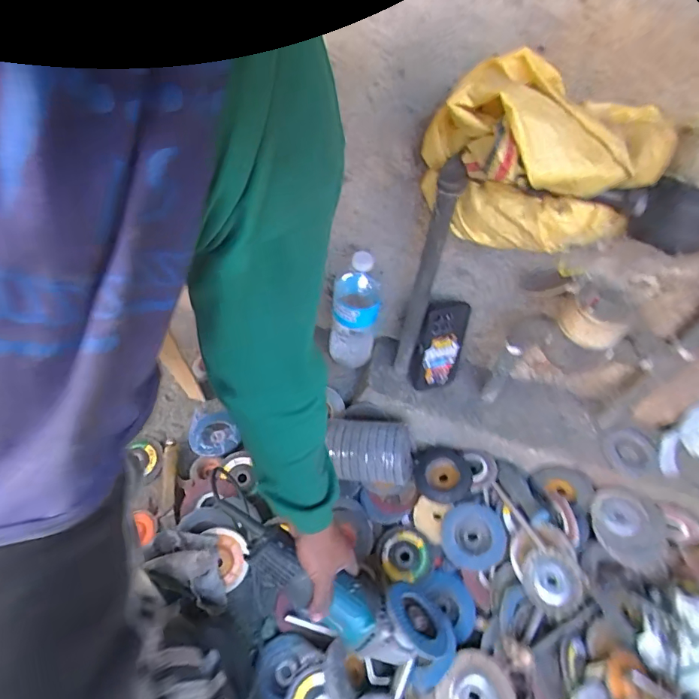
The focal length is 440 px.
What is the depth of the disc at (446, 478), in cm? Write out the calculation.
Opposite edges: (413, 475), (472, 475)
Physical span ≈ 9.9 cm
Span in the image = 472 - 413 = 59 px
Depth = focal length * physical span / span in the image = 440 * 9.9 / 59 = 73.8 cm
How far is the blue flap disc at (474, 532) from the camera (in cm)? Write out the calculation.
Opposite edges: (474, 502), (474, 571)
Physical span ≈ 10.9 cm
Span in the image = 571 - 502 = 69 px
Depth = focal length * physical span / span in the image = 440 * 10.9 / 69 = 69.5 cm
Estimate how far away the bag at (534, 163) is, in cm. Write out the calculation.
Opposite edges: (426, 128), (627, 221)
Physical span ≈ 24.4 cm
Span in the image = sqrt((627 - 426)^2 + (221 - 128)^2) = 221 px
Depth = focal length * physical span / span in the image = 440 * 24.4 / 221 = 48.6 cm
